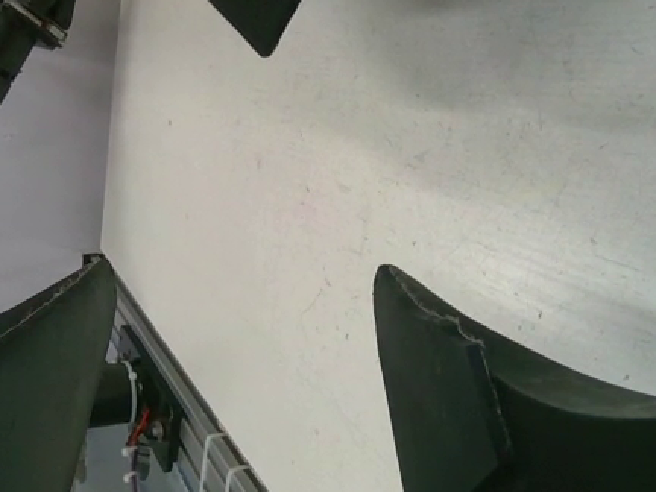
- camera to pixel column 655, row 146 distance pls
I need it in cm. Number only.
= 18.7
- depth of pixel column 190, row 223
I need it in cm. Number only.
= 51.8
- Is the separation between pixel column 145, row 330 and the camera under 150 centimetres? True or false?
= True
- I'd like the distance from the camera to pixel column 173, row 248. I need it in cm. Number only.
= 55.8
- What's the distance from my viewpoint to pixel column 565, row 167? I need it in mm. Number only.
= 212
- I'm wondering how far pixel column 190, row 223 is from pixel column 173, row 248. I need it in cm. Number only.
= 5.2
